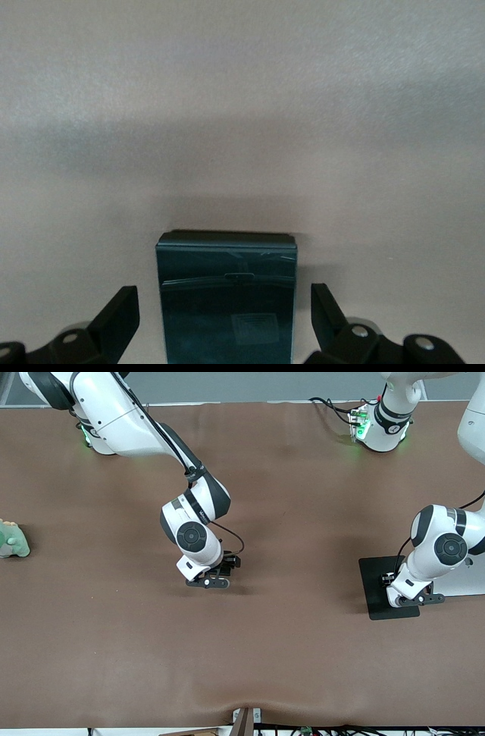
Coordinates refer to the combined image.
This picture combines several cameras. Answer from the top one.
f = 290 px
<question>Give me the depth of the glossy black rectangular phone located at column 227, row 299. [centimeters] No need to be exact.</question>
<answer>The depth is 15cm.</answer>
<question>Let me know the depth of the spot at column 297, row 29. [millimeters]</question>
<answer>132mm.</answer>
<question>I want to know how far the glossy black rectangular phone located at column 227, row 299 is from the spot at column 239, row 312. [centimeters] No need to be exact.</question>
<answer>My estimate is 1cm.</answer>
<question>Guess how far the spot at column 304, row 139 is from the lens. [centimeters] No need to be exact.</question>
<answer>Depth: 14cm.</answer>
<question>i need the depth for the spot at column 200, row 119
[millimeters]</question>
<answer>That's 144mm.</answer>
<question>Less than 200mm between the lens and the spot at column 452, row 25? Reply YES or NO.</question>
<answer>YES.</answer>
